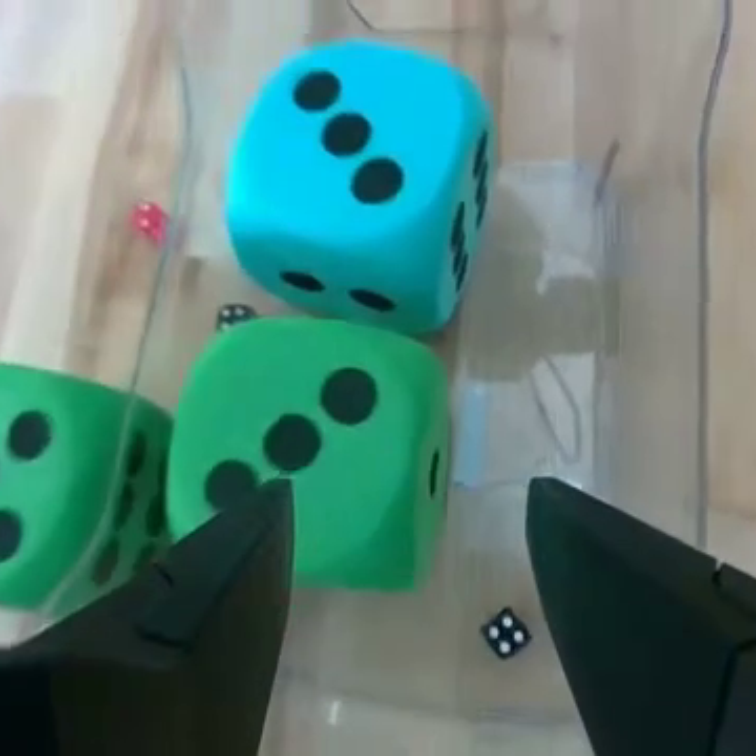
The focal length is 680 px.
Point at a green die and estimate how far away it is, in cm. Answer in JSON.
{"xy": [316, 397], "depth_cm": 19.9}
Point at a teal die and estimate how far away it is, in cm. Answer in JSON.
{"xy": [362, 160], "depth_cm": 22.0}
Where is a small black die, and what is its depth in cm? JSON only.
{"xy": [507, 637], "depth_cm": 24.5}
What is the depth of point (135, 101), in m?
0.353
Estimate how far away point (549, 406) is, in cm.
27.0
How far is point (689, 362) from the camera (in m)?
0.265
